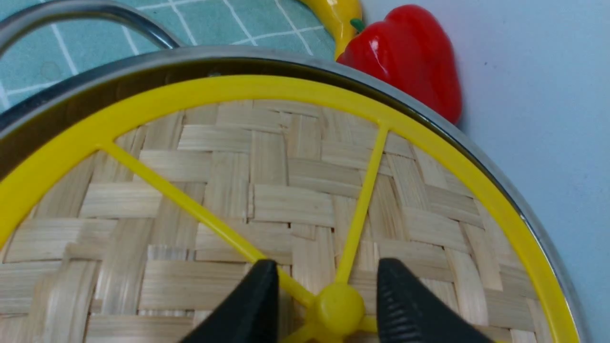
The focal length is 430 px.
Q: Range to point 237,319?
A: Approximately 3.3 in.
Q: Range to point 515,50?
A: Approximately 10.8 in.
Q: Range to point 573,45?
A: Approximately 9.4 in.
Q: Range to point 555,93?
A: Approximately 10.2 in.
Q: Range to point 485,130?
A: Approximately 12.5 in.
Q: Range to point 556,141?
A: Approximately 10.6 in.
